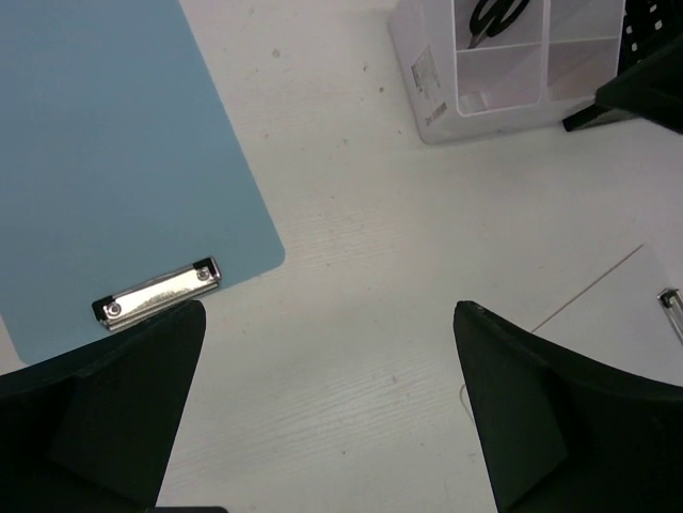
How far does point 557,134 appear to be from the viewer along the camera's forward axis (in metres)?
0.478

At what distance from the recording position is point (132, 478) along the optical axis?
0.100 m

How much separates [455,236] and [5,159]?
395mm

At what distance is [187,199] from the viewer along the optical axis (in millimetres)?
357

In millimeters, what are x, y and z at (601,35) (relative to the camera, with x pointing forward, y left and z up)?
(410, -256, 225)

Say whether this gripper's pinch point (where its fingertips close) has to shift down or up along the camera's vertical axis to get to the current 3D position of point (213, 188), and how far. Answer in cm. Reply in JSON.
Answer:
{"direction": "up", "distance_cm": 8.0}

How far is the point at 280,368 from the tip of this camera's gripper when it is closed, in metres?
0.231

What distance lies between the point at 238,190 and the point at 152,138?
0.276 feet

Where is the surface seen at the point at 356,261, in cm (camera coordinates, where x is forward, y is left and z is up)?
(39.3, -1.2, 0.0)

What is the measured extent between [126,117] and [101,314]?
16.6 centimetres

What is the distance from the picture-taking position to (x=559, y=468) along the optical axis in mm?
77

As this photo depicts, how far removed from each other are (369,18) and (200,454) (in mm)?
441

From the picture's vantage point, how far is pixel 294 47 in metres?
0.401

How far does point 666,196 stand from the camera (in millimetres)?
514

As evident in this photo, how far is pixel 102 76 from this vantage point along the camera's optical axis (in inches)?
13.75

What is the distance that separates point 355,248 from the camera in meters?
0.394

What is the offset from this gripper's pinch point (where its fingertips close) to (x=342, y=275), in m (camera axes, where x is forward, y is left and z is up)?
(0.238, -0.004, 0.004)

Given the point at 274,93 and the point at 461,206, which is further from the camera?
the point at 461,206

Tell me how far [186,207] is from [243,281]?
0.262 ft

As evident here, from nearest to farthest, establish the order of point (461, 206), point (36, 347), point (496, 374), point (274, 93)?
1. point (496, 374)
2. point (36, 347)
3. point (274, 93)
4. point (461, 206)

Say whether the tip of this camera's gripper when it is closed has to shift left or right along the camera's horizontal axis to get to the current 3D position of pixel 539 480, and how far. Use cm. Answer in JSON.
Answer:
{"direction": "right", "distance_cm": 4.6}

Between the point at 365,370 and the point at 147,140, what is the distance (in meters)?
0.277

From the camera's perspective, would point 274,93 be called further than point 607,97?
Yes

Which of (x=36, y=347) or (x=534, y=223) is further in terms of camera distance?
(x=534, y=223)

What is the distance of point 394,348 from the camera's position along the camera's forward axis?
1.289 ft

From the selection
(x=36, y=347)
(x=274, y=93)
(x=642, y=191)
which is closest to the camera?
(x=36, y=347)

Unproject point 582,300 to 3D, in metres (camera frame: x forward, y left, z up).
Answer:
(0.459, -0.263, -0.043)
